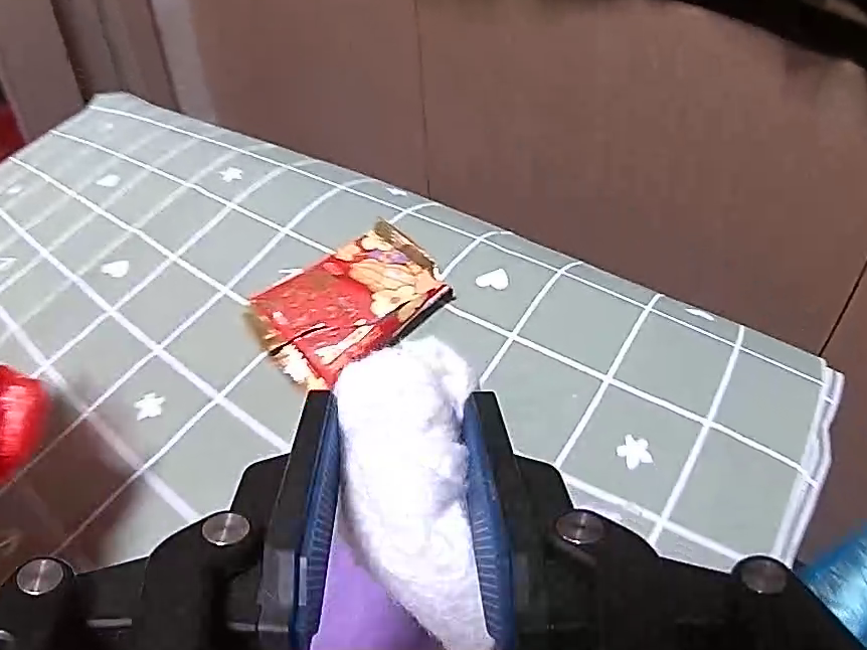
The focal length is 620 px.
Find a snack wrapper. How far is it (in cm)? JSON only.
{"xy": [360, 297], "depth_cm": 29.0}
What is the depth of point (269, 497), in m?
0.08
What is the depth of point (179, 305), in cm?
31.7
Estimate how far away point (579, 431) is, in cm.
23.4
